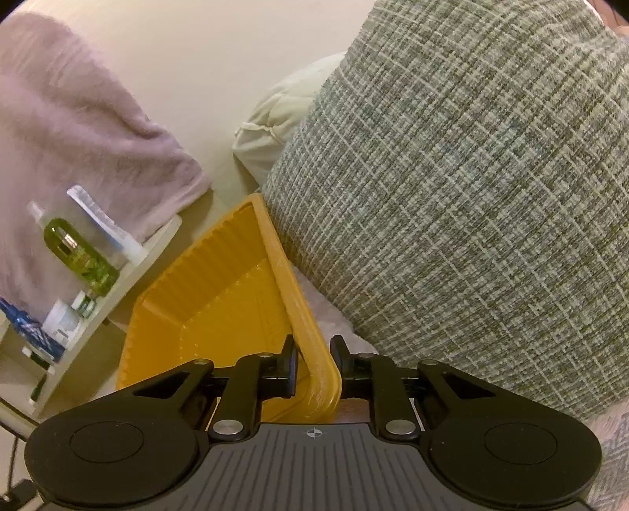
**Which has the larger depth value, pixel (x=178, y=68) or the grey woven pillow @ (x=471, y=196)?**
Looks like pixel (x=178, y=68).

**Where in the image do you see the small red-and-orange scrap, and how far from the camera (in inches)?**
There isn't a small red-and-orange scrap in this view.

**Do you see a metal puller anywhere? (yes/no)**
no

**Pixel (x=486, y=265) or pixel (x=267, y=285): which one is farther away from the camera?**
pixel (x=267, y=285)

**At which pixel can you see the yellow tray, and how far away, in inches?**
(x=220, y=298), 12 in

